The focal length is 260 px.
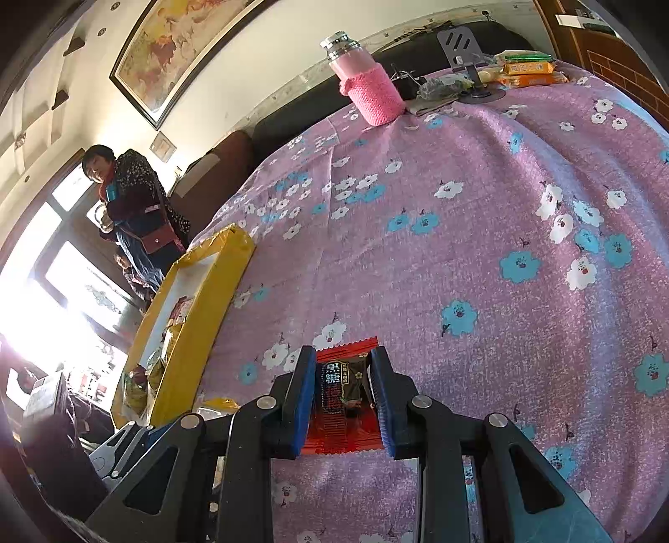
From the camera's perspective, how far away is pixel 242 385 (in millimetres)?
192

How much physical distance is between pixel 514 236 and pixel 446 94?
0.331m

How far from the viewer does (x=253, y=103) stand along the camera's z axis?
58.09 inches

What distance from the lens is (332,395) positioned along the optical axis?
0.346 feet

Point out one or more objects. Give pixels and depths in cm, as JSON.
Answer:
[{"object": "bystander", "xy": [130, 196], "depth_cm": 84.9}, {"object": "red candy packet", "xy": [343, 401], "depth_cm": 10.1}]

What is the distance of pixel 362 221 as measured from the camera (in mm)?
234

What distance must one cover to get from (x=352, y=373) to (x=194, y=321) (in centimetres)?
20.1

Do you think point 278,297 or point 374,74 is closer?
point 278,297

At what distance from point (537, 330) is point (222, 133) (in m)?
2.352

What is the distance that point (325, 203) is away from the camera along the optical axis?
294 millimetres

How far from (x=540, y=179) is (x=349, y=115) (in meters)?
0.507

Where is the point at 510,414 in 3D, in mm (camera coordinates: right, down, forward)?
(75, 56, 85)

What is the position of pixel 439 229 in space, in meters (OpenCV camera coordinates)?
(0.072, -0.042, 0.175)

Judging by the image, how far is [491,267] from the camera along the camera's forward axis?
13.5cm

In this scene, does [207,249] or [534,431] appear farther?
[207,249]

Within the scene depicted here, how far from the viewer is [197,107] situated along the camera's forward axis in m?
1.507

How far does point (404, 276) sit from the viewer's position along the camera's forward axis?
170 mm

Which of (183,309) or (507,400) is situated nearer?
(507,400)
